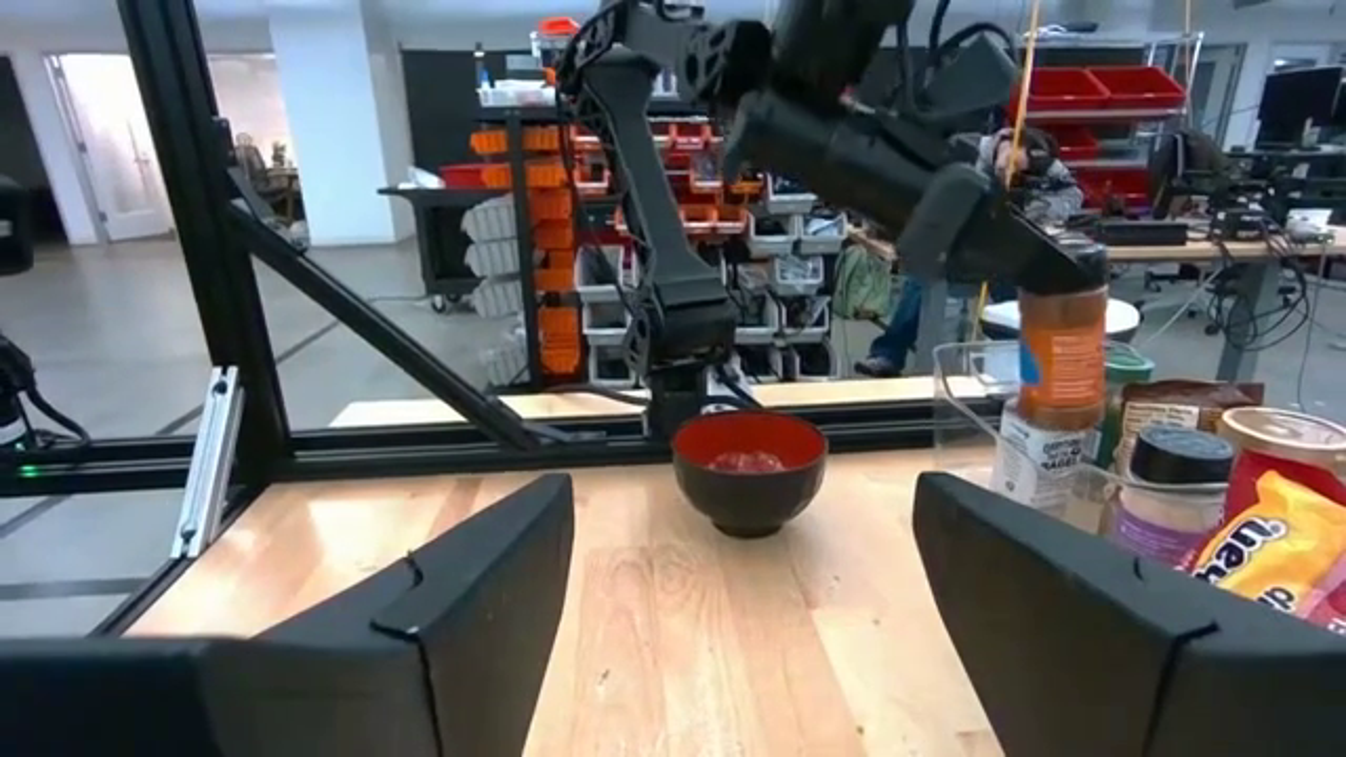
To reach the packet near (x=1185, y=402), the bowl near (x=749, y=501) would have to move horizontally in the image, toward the right.
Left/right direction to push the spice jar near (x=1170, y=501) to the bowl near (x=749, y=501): left.
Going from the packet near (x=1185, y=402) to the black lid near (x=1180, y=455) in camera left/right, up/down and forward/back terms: 5.4cm to the left, 2.6cm down and 6.9cm back.
